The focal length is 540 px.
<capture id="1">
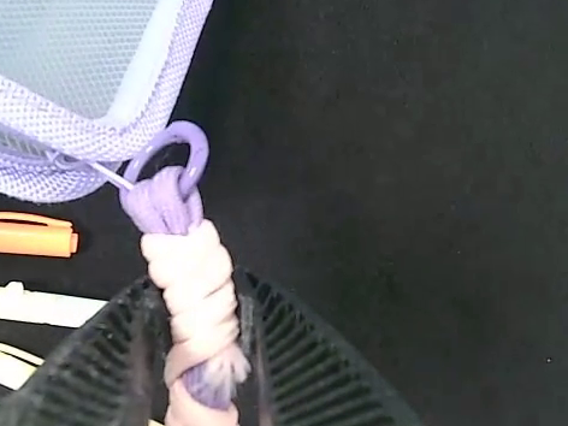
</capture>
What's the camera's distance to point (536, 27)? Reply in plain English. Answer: Point (536, 27) sits about 27.9 centimeters away.
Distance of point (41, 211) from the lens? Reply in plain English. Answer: Around 21.7 centimeters.
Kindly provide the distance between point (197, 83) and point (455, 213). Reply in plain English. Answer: That's roughly 13.6 centimeters.
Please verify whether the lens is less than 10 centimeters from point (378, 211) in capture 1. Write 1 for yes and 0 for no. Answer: 0
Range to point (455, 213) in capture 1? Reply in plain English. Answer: Estimated at 27.0 centimeters.
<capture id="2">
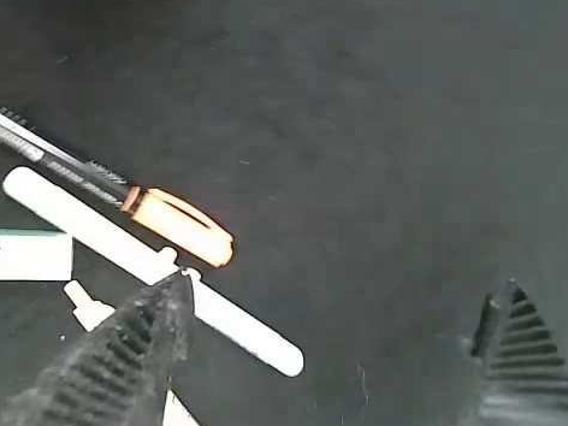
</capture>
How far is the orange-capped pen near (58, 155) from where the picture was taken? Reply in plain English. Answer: Roughly 20.4 centimeters.
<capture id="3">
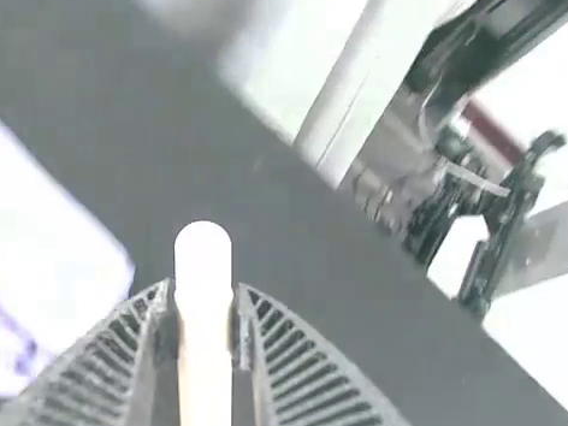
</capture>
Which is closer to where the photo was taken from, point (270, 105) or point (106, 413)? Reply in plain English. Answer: Pretty sure it's point (106, 413).
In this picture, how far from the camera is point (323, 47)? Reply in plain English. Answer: Somewhere near 50.8 centimeters.
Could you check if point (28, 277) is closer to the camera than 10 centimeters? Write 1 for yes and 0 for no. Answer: 0
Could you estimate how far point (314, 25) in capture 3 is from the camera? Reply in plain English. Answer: Its depth is about 50.2 centimeters.
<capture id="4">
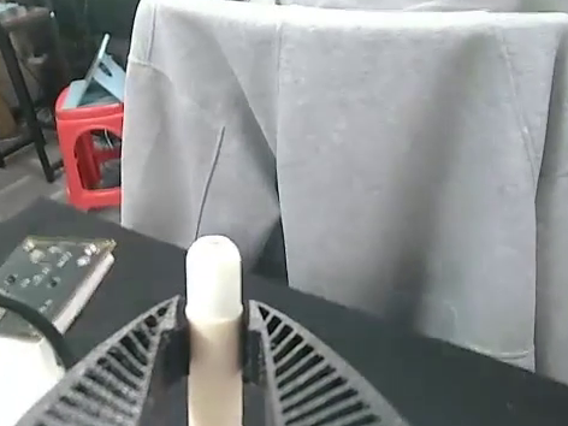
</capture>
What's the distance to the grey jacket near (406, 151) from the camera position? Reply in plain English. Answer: Around 52.7 centimeters.
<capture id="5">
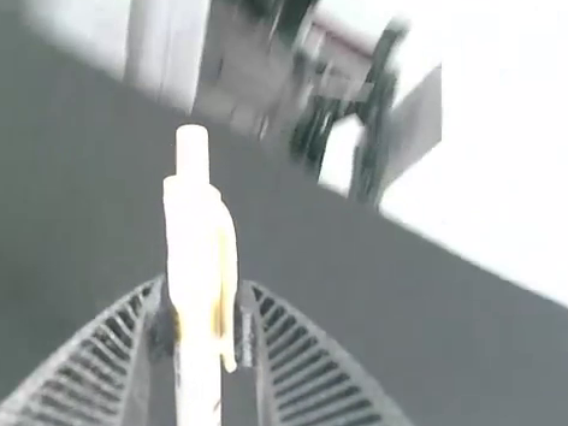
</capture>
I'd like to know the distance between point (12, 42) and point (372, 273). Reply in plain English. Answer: Just about 31.2 centimeters.
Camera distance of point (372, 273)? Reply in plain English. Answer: 41.1 centimeters.
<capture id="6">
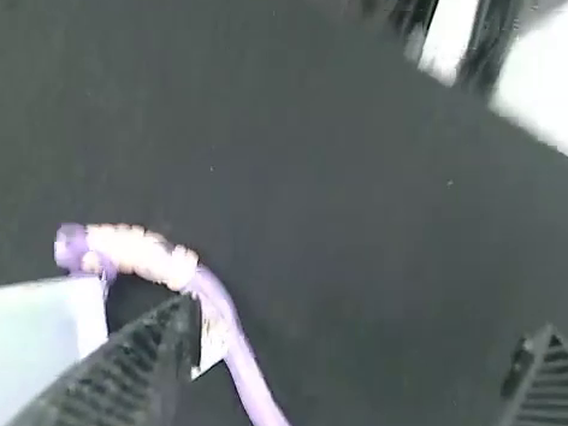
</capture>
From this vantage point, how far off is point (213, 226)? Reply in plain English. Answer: It's roughly 23.9 centimeters from the lens.
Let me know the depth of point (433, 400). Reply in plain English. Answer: That's 25.9 centimeters.
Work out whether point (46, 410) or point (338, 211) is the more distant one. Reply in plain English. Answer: The more distant is point (338, 211).
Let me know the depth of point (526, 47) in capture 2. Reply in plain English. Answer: That's 26.5 centimeters.
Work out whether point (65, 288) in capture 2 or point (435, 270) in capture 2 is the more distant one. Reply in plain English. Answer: That would be point (435, 270) in capture 2.
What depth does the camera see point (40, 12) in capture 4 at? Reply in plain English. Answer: Depth: 161.0 centimeters.
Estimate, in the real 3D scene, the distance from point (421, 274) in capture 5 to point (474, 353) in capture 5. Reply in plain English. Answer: Best guess: 6.6 centimeters.
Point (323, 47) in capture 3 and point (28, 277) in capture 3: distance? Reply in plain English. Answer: About 33.0 centimeters.
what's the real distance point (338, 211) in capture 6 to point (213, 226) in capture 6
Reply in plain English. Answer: Roughly 6.0 centimeters.
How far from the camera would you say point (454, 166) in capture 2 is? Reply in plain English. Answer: Its depth is about 26.2 centimeters.
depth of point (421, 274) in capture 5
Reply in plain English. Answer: I'd say 42.6 centimeters.
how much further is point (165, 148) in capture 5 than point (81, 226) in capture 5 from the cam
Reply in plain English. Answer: Point (165, 148) in capture 5 is 5.4 centimeters farther back.
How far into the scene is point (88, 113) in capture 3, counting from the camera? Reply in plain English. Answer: Roughly 36.8 centimeters from the viewpoint.
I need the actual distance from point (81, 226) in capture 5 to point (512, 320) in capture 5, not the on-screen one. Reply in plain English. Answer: They're about 33.1 centimeters apart.
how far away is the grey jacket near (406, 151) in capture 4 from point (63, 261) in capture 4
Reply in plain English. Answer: Best guess: 41.1 centimeters.
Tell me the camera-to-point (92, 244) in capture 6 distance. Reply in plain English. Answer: Roughly 21.8 centimeters.
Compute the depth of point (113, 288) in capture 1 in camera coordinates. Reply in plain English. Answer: 22.6 centimeters or so.
